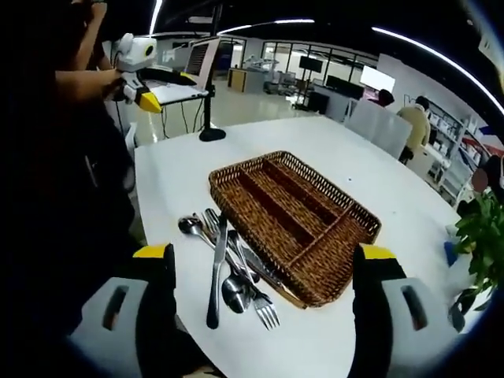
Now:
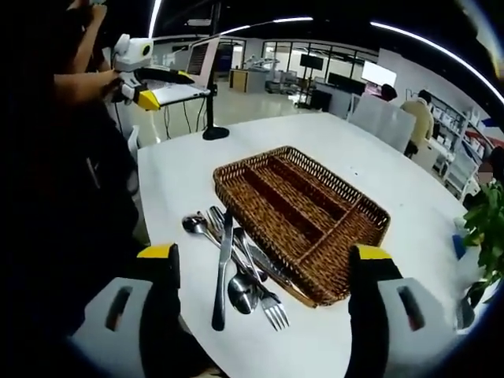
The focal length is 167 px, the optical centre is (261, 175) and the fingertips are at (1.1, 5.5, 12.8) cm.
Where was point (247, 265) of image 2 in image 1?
[241, 267]
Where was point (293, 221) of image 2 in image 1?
[285, 225]
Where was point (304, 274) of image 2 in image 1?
[294, 277]
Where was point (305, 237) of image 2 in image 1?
[296, 241]
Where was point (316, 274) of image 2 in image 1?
[307, 277]
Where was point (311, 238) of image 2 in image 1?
[302, 242]
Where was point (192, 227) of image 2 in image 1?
[188, 228]
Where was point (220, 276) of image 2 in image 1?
[215, 276]
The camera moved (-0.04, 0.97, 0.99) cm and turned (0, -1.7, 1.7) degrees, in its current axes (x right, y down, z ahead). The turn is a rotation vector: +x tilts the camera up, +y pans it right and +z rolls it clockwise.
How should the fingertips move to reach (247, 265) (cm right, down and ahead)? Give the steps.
Same point in image 1: (241, 267)
Lens distortion: too large to triangulate
Estimated depth ≈ 24.4 cm
Right of the camera ≈ -2.3 cm
Down from the camera ≈ 14.8 cm
From the fingertips = (right, down, depth) - fingertips = (-2.3, 14.8, 24.4) - (1.1, 5.5, 12.8) = (-3.4, 9.3, 11.6) cm
Between the fingers? no
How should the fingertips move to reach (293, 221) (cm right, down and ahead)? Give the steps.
Same point in image 1: (285, 225)
Lens distortion: small
Corrected for the turn = (285, 225) rotated by (0, 1.7, -1.7) degrees = (292, 224)
Disparity in y = 224 - 221 = 3 px, too small to triangulate
Estimated depth ≈ 31.4 cm
Right of the camera ≈ 6.2 cm
Down from the camera ≈ 9.0 cm
From the fingertips = (right, down, depth) - fingertips = (6.2, 9.0, 31.4) - (1.1, 5.5, 12.8) = (5.1, 3.5, 18.6) cm
Between the fingers? no
